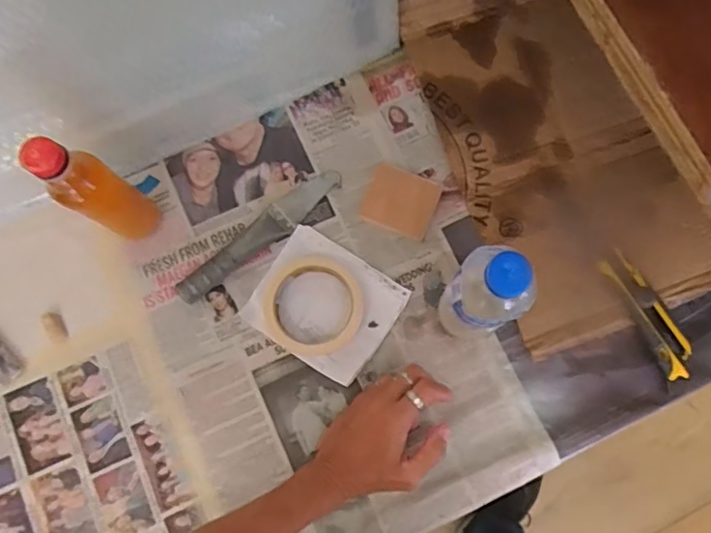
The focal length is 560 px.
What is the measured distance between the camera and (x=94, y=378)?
1.923 feet

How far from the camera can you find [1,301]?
2.001ft

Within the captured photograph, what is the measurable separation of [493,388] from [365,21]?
15.81 inches

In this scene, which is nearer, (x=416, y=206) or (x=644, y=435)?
(x=416, y=206)

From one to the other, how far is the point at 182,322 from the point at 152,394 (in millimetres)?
76

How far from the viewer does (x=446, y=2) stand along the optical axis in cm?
62.0

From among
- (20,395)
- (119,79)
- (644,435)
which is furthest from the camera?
(644,435)

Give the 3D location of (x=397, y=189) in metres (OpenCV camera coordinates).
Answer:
(0.046, -0.082, 0.597)

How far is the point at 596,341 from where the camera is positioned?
0.551 metres

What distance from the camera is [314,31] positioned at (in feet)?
1.872

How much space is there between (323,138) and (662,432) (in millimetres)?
1082

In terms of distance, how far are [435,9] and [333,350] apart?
393mm

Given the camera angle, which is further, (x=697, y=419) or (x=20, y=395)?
(x=697, y=419)

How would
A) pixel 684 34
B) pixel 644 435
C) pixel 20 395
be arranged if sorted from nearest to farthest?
pixel 684 34 < pixel 20 395 < pixel 644 435

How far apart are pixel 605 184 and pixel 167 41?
0.466 m

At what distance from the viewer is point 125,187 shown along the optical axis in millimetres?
564

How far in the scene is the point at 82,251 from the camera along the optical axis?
2.038ft

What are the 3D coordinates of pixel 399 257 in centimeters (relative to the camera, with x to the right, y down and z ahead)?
(4.7, -1.0, 59.1)

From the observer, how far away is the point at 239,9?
517 mm

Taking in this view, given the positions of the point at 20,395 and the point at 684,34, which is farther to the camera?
the point at 20,395

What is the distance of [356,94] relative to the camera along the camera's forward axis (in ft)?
2.125

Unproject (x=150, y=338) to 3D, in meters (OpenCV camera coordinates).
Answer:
(-0.209, 0.074, 0.592)

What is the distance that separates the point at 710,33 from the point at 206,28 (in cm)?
41.6
